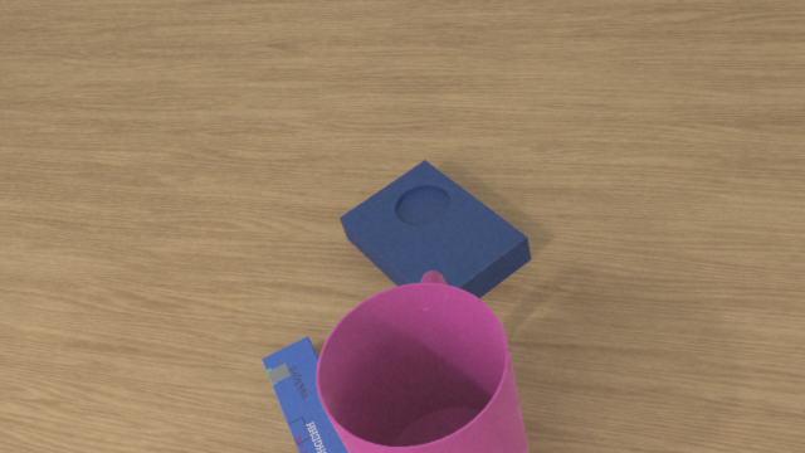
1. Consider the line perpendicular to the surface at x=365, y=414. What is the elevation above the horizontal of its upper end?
1 deg
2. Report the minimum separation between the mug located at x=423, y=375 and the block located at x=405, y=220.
0.04 metres
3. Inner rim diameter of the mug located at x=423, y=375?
0.09 metres
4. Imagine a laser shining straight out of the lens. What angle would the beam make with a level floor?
45 deg
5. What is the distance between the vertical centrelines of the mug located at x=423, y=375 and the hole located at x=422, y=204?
0.20 metres
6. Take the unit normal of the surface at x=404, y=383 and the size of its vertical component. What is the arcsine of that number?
1 deg
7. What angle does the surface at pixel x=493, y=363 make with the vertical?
1 deg
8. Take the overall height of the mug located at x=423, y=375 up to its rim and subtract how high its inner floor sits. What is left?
0.12 metres
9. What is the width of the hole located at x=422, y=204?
0.04 metres
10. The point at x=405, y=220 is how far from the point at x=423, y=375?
0.15 metres
